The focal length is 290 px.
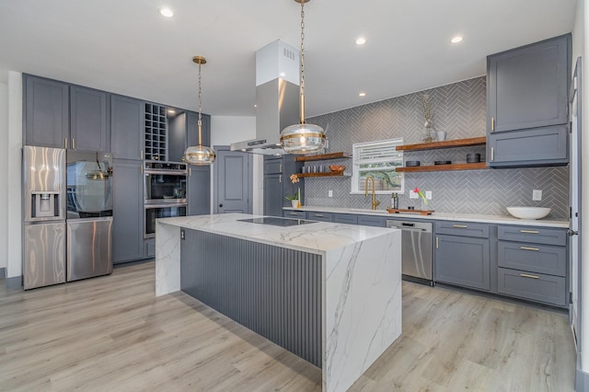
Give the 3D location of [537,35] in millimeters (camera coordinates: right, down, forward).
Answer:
(2346, -1547, 2752)

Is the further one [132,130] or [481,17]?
[132,130]

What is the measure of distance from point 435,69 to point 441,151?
1.13 m

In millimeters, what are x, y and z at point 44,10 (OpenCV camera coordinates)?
(-2078, -1542, 2375)

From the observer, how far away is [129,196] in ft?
15.1

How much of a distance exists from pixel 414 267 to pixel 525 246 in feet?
3.96

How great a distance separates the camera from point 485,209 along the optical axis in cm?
369

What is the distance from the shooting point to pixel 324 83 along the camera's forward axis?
3955mm

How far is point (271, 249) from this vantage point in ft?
7.48

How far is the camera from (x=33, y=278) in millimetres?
3516

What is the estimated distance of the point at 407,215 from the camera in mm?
3756

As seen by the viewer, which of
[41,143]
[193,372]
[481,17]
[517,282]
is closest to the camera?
[193,372]

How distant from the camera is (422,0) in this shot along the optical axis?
223cm

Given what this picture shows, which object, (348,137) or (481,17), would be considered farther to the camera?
(348,137)

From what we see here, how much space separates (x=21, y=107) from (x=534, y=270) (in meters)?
6.25

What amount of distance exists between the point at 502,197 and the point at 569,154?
3.02 ft

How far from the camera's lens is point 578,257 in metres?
1.88

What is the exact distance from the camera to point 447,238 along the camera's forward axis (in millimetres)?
3436

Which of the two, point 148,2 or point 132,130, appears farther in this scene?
point 132,130

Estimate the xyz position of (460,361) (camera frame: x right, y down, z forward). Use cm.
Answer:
(119, 118, 204)

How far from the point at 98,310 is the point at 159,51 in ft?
9.12

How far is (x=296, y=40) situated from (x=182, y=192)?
351cm

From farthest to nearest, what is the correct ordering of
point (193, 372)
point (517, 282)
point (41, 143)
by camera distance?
point (41, 143) → point (517, 282) → point (193, 372)
